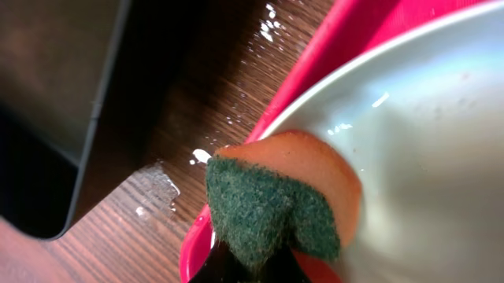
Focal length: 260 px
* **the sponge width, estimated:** 35 mm
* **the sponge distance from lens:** 74 mm
